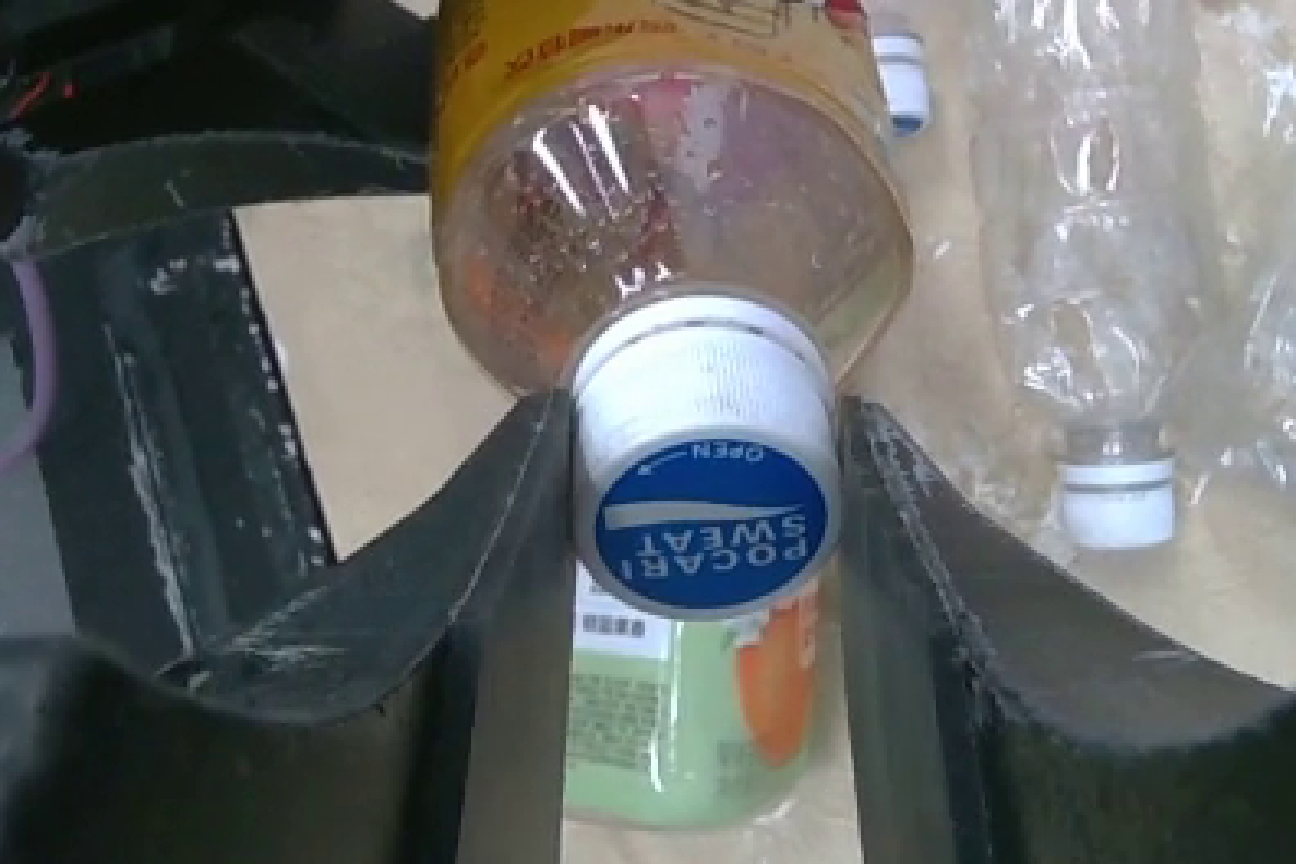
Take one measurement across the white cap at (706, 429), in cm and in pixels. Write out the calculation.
Physical size ≈ 3.4 cm
Edges: (706, 296), (706, 616)
Apparent size = 616 - 296 = 320 px
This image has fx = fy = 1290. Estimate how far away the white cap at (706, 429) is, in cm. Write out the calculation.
Depth = focal length · physical size / apparent size = 1290 · 3.4 / 320 = 13.7 cm
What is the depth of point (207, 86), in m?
0.20
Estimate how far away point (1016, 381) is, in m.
0.35
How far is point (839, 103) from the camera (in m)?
0.17
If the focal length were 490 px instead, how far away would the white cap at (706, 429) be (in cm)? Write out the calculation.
Depth = focal length · physical size / apparent size = 490 · 3.4 / 320 = 5.2 cm
